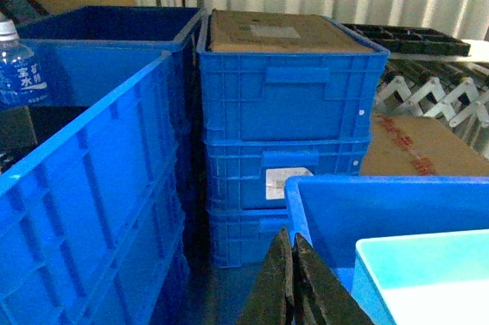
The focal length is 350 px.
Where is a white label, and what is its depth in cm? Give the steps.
Pixel: (259, 31)
Edge pixels: (251, 30), (297, 32)
Size in pixels = √((297 - 251)² + (32 - 30)²) = 46 px
True size ≈ 9.3 cm
Depth = focal length × true size / size in pixels = 350 × 9.3 / 46 = 70.8 cm
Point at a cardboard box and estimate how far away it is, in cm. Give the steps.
Pixel: (236, 31)
Edge pixels: (210, 30), (350, 37)
Size in pixels = √((350 - 210)² + (37 - 30)²) = 140 px
True size ≈ 27.8 cm
Depth = focal length × true size / size in pixels = 350 × 27.8 / 140 = 69.5 cm
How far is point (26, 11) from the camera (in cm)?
89.2
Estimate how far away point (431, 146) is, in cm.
92.1
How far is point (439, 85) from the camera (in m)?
1.069
